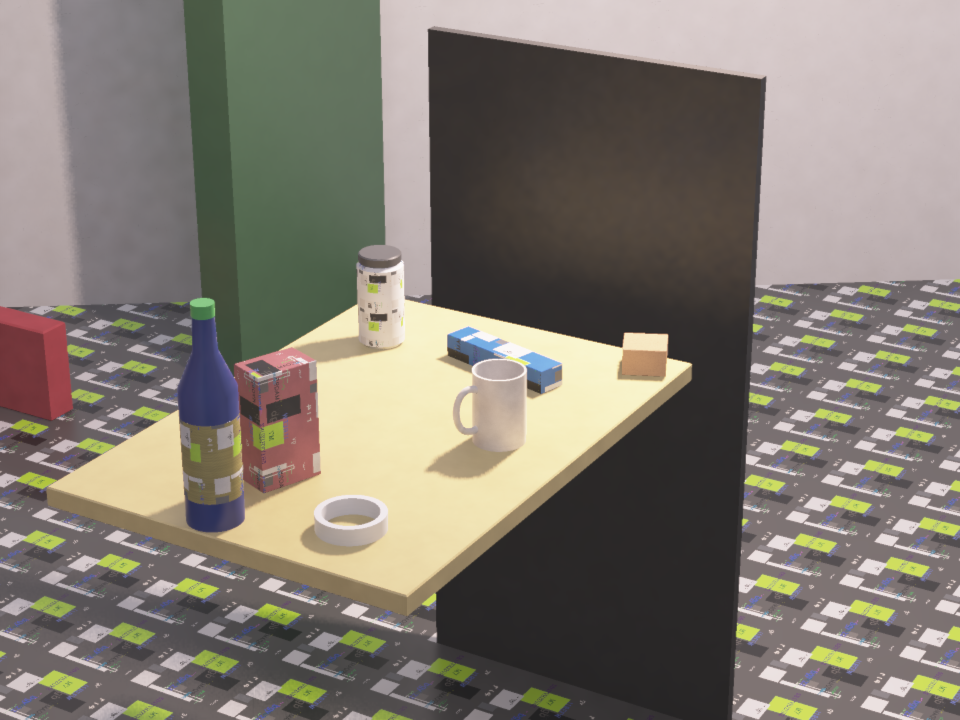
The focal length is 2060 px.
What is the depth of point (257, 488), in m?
2.735
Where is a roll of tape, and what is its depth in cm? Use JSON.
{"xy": [351, 532], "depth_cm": 258.7}
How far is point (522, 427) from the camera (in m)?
2.843
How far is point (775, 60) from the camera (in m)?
5.233
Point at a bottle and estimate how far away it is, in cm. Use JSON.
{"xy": [210, 431], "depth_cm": 257.2}
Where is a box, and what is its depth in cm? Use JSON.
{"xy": [278, 419], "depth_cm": 270.1}
